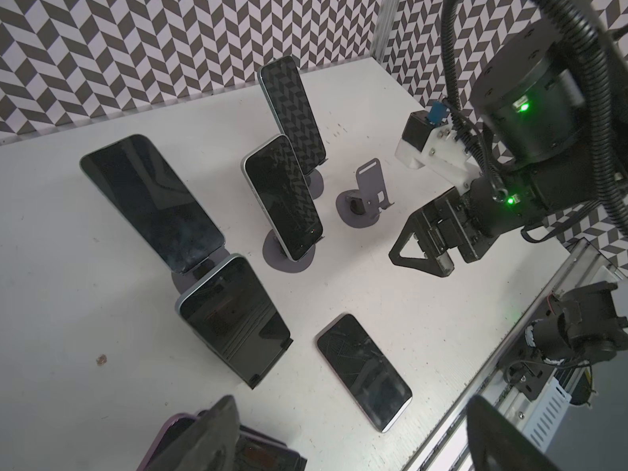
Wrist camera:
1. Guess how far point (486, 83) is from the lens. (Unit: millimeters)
186 millimeters
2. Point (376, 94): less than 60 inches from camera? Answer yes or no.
yes
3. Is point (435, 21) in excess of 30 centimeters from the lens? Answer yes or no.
yes
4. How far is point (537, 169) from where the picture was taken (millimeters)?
188 millimeters
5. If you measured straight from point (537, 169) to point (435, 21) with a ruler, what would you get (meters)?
0.654 meters
